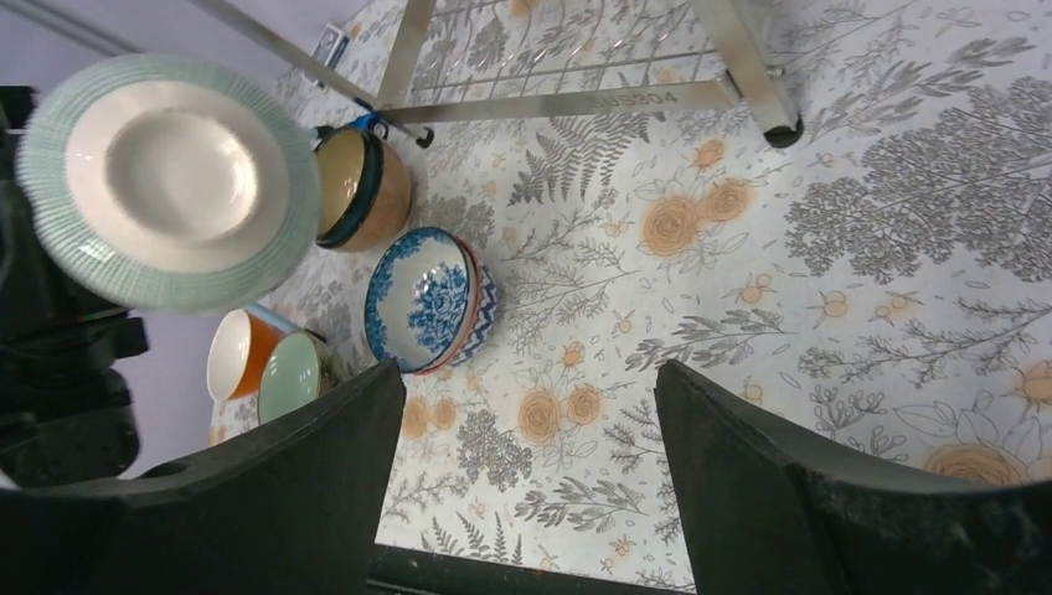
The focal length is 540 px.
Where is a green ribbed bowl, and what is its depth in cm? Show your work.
Pixel: (133, 284)
Endpoints: (153, 309), (184, 57)
Apparent size = √((184 - 153)² + (309 - 57)²) = 254 px
Real size ≈ 9.6 cm
Distance = focal length × real size / apparent size = 540 × 9.6 / 254 = 20.4 cm
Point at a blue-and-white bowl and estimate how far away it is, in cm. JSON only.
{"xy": [418, 296], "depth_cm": 47.7}
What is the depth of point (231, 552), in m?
0.065
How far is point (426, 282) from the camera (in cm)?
47.5
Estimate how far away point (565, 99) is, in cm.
37.2
